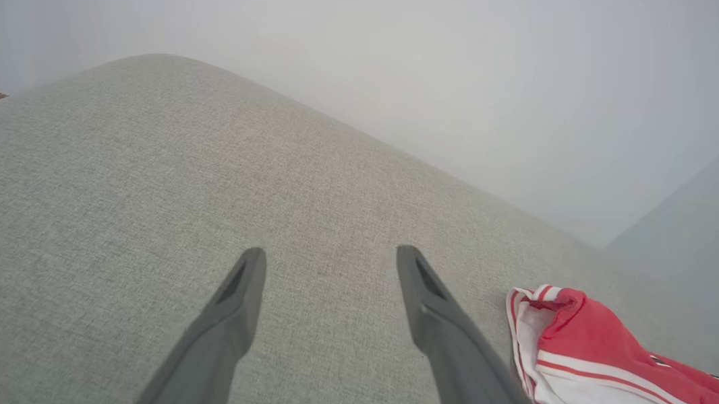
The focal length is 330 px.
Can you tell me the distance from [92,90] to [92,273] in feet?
0.77

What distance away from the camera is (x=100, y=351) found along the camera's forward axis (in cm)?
15.1

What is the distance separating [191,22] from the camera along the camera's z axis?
24.58 inches

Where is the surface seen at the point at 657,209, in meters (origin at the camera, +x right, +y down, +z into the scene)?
(0.686, 0.017, 0.780)

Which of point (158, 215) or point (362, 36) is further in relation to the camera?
point (362, 36)

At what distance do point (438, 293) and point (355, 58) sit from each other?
62.4 cm

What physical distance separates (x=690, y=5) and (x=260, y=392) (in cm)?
81.4

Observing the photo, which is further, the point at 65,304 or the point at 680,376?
the point at 680,376

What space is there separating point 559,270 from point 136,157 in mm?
447

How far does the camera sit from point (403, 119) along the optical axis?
68.9 cm

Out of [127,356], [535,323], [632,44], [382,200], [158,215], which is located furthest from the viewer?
[632,44]

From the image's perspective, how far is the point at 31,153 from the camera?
0.722ft

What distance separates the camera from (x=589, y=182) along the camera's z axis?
2.385ft

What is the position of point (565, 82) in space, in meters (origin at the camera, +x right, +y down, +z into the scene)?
(0.372, -0.216, 0.628)

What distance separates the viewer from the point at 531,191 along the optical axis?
0.75 metres

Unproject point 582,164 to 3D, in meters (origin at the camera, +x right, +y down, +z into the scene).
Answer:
(0.458, -0.076, 0.708)

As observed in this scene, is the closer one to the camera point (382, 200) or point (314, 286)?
point (314, 286)

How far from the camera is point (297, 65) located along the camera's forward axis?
2.136 feet

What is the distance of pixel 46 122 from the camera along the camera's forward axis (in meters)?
0.25

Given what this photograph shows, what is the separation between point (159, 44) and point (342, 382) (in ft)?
2.42

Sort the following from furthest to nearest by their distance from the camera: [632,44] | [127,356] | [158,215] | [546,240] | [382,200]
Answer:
1. [632,44]
2. [546,240]
3. [382,200]
4. [158,215]
5. [127,356]

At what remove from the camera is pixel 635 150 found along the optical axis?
0.68m

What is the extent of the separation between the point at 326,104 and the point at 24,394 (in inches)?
24.95
